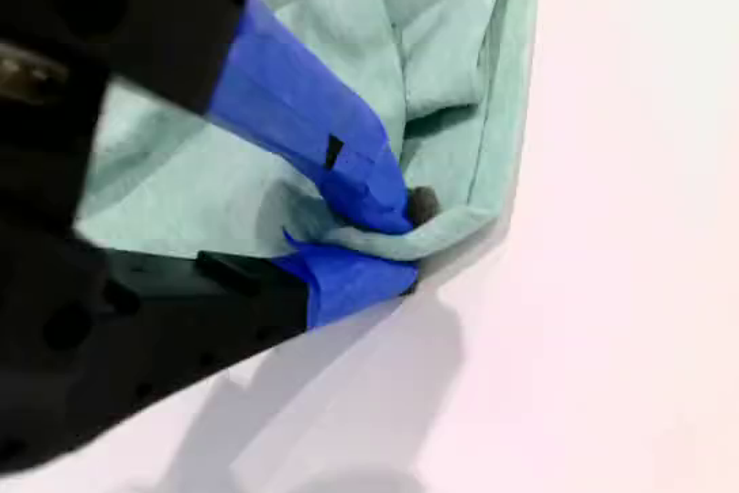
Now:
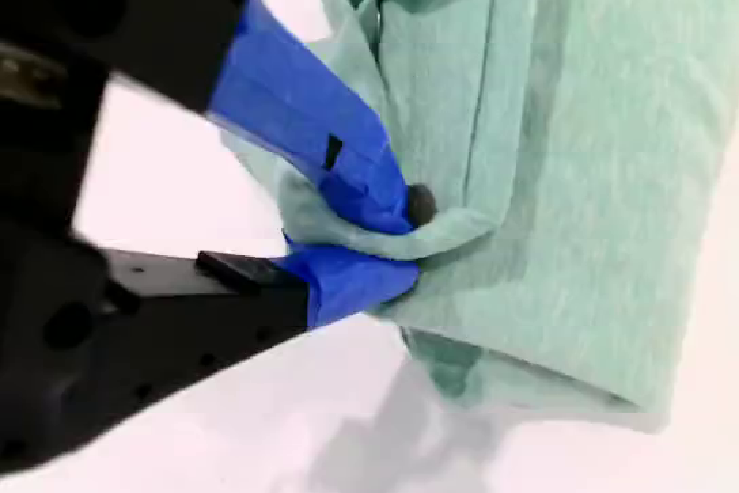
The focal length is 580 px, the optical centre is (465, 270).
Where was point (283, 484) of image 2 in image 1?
out of view
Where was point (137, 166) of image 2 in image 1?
out of view
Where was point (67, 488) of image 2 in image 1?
out of view
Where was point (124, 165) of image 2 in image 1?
out of view
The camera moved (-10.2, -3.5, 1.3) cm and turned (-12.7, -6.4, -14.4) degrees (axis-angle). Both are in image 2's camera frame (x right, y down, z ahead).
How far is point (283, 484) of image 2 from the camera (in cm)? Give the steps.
In image 1: out of view, so can't triangulate
Estimated depth ≈ 21.5 cm
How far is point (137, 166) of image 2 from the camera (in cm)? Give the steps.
In image 1: out of view, so can't triangulate
Estimated depth ≈ 29.4 cm
